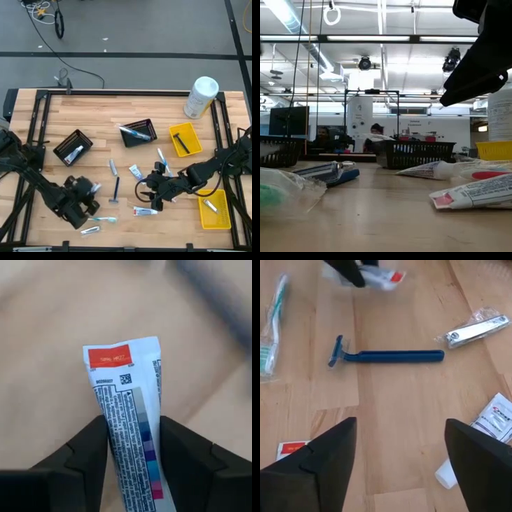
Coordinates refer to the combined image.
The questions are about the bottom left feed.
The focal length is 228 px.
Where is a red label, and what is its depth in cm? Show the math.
Position in the image: (110, 356)
Edges: (88, 360), (130, 354)
Apparent size = sqrt((130 - 88)^2 + (360 - 354)^2) = 42 px
Real size: about 1.8 cm
Distance from the camera = focal length * real size / apparent size = 228 * 1.8 / 42 = 9.8 cm
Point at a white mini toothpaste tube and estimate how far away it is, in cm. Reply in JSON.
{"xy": [125, 393], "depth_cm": 9.5}
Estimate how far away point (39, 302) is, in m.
0.143
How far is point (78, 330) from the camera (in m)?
0.141
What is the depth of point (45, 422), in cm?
12.6
